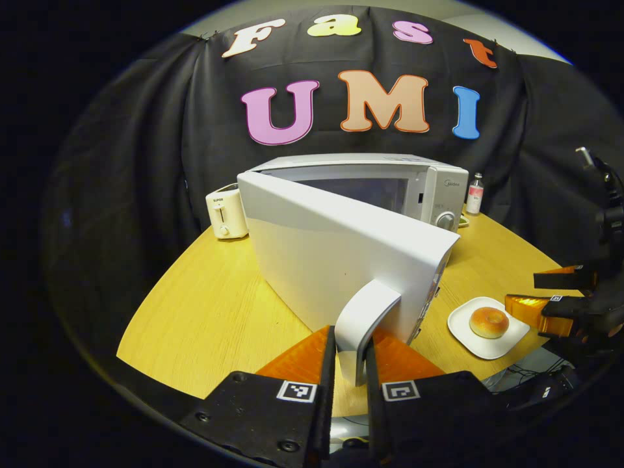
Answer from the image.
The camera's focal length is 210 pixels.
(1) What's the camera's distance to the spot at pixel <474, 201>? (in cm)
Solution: 59.3 centimeters.
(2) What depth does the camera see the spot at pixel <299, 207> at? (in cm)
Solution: 16.7 centimeters.
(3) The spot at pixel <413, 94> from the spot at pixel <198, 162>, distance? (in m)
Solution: 0.844 meters.
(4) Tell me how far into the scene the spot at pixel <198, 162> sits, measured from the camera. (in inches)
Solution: 26.7 inches.
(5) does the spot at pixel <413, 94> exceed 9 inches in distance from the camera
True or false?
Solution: True.
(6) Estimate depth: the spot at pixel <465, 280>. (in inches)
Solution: 13.3 inches.
